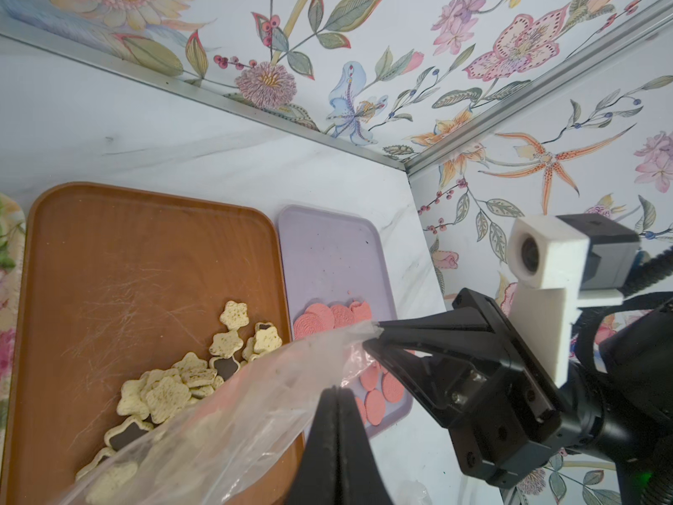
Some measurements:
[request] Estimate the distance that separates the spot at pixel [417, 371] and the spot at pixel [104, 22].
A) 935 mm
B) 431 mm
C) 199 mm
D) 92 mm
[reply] B
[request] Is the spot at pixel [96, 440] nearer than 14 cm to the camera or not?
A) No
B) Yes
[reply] A
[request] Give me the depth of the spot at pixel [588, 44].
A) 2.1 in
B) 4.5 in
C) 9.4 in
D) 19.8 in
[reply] D
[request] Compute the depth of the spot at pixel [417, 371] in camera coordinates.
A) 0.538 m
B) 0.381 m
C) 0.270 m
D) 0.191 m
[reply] D
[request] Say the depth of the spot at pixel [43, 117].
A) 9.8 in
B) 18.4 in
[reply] A
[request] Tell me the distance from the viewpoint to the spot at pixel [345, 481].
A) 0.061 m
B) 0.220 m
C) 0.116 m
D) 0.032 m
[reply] A
